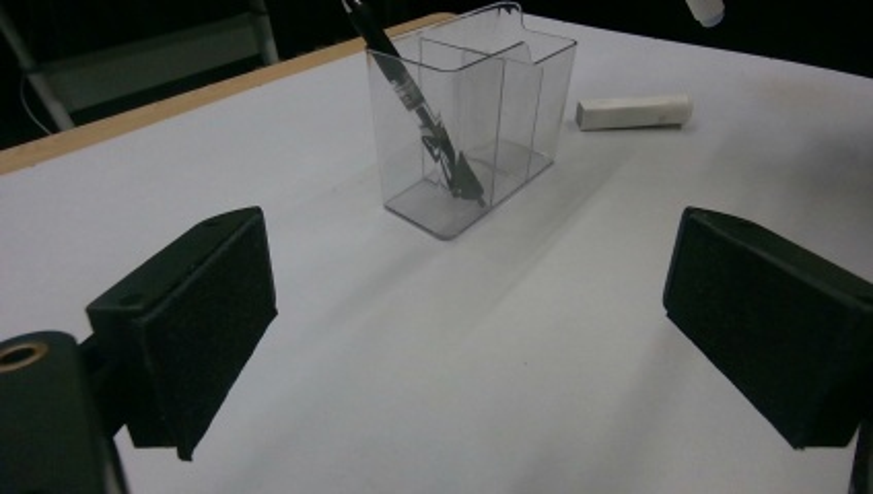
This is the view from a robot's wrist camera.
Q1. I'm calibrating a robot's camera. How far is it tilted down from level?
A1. ~41 degrees

